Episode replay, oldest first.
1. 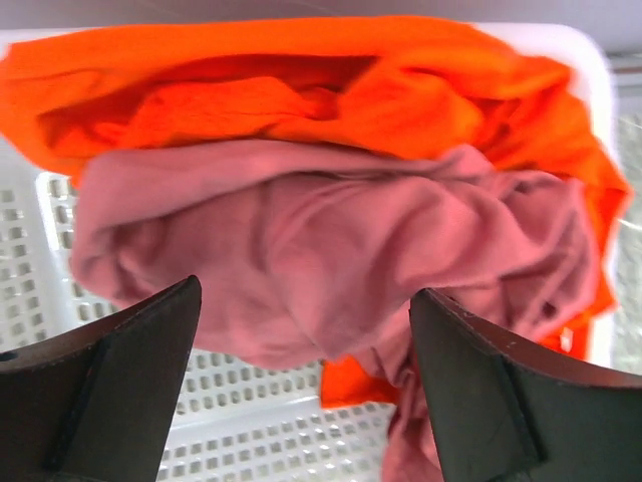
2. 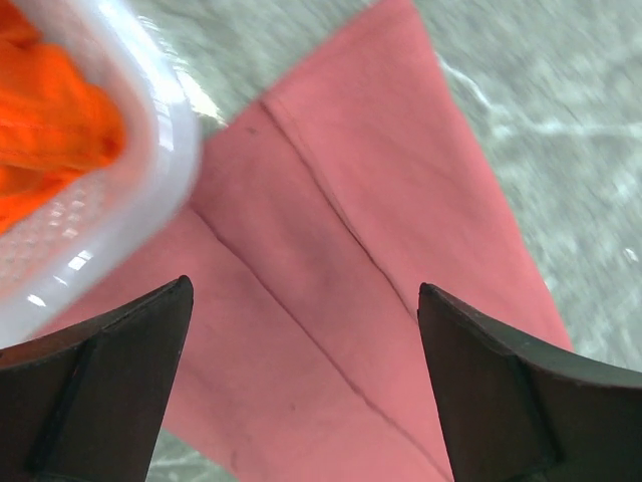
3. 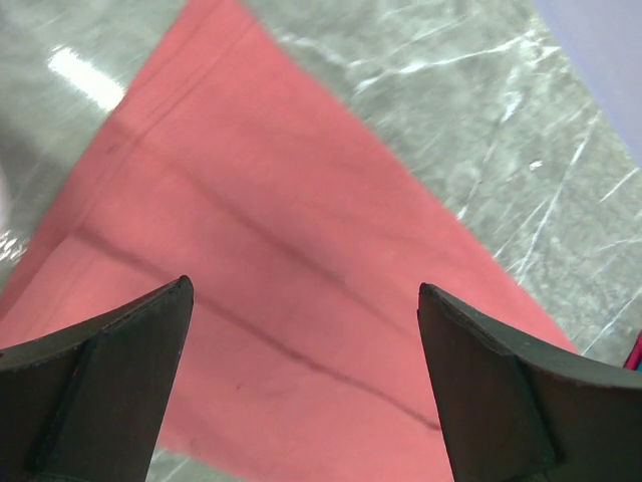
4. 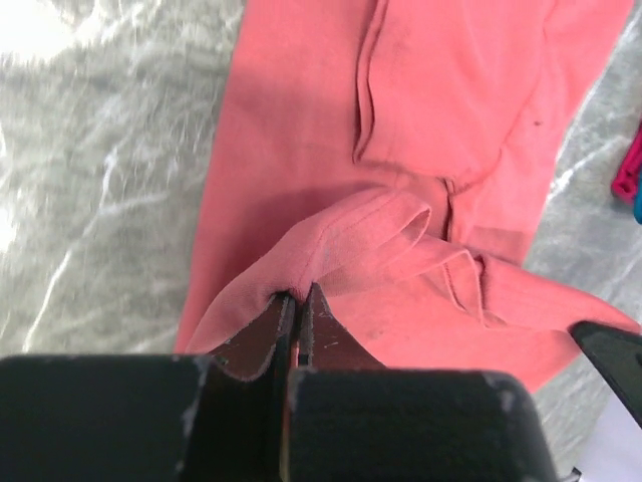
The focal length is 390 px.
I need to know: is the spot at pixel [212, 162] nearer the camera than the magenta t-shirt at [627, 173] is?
Yes
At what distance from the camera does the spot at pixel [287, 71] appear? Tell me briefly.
The depth of the spot at pixel [287, 71] is 182 mm.
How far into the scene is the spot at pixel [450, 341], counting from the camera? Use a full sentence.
From the viewpoint of this photo, the spot at pixel [450, 341] is 269 mm away.
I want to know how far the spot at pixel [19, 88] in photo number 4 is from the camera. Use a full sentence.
The camera's distance to the spot at pixel [19, 88] in photo number 4 comes out to 142 mm.
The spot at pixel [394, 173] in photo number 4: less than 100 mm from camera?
No
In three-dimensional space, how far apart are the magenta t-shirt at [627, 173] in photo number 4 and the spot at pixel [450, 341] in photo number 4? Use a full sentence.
The real-world distance between the magenta t-shirt at [627, 173] in photo number 4 and the spot at pixel [450, 341] in photo number 4 is approximately 262 mm.
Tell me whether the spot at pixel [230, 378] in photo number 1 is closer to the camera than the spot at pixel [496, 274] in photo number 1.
No
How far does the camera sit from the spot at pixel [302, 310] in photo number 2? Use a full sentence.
From where the picture was taken, the spot at pixel [302, 310] in photo number 2 is about 265 mm away.
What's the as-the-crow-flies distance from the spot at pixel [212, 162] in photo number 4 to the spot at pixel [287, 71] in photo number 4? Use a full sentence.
The actual distance between the spot at pixel [212, 162] in photo number 4 and the spot at pixel [287, 71] in photo number 4 is close to 55 mm.
